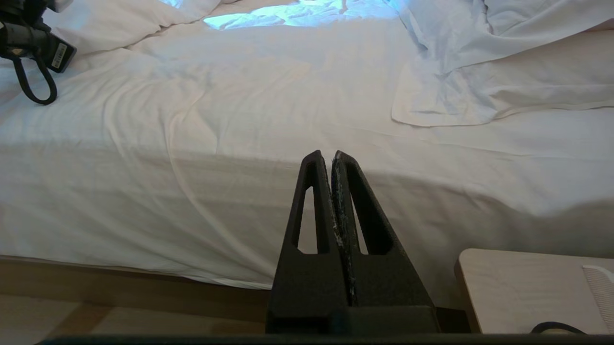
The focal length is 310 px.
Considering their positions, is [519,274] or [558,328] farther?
[519,274]

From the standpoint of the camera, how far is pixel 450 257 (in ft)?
1.26

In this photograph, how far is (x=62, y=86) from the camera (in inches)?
19.23

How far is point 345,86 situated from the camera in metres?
0.47

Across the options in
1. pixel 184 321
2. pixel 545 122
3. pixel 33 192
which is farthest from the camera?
pixel 184 321

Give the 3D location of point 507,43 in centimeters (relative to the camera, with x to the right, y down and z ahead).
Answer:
(24.8, -16.1, 38.2)

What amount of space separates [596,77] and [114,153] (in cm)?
61.0

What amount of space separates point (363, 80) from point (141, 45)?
492 mm

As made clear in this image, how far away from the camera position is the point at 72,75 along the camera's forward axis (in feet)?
1.71

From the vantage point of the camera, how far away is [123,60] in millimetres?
587

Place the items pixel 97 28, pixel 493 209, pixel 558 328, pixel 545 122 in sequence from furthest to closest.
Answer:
pixel 97 28
pixel 545 122
pixel 493 209
pixel 558 328

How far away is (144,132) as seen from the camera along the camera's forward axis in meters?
0.41

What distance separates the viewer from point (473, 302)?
0.28 m

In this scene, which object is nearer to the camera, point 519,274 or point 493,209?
point 519,274

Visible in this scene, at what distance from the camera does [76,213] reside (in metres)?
0.45

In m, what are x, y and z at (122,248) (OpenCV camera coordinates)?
(-0.287, 0.117, 0.480)

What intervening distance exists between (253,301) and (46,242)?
0.39 meters

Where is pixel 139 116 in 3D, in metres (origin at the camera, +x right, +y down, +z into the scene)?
(-0.230, -0.078, 0.425)

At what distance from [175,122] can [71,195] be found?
0.614ft

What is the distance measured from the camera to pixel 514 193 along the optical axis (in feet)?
1.11

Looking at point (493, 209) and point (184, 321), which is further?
point (184, 321)

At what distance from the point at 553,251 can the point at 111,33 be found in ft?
2.66

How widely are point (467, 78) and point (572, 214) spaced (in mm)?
199
